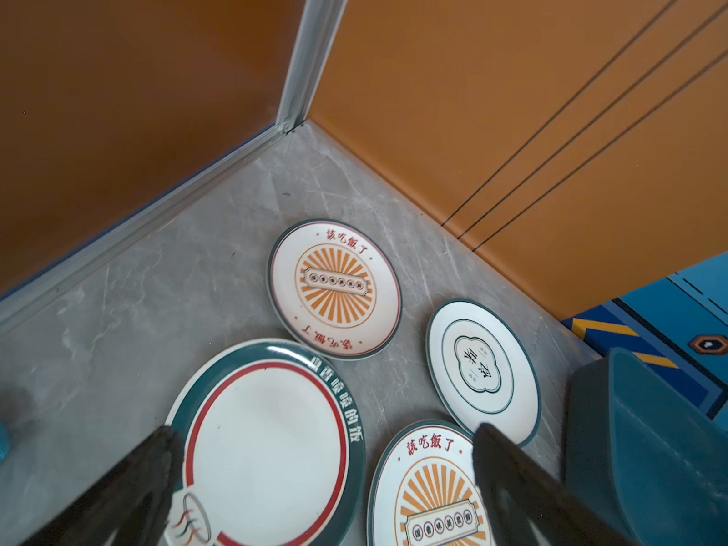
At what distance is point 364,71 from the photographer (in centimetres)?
48.3

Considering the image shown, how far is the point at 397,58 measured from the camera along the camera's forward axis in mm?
456

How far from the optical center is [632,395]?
522mm

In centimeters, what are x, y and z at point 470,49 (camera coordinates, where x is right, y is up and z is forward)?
(13.7, 27.6, 42.1)

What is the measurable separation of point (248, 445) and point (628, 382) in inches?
21.79

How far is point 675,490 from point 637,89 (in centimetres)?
51.3

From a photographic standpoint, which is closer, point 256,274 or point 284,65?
point 256,274

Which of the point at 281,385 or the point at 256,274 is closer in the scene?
the point at 281,385

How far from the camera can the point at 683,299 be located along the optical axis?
0.52 m

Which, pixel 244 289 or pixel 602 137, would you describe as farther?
pixel 602 137

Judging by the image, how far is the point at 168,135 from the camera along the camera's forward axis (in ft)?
0.96

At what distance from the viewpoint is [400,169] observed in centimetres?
56.4

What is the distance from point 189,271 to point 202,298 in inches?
1.31

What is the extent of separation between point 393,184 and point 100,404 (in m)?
0.51

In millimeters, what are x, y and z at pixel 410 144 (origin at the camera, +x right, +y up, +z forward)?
(75, 204, 530)

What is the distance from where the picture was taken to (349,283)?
0.40m

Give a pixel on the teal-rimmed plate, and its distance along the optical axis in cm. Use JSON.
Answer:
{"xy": [269, 425], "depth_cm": 28.5}

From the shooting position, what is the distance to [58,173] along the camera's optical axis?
0.21 meters
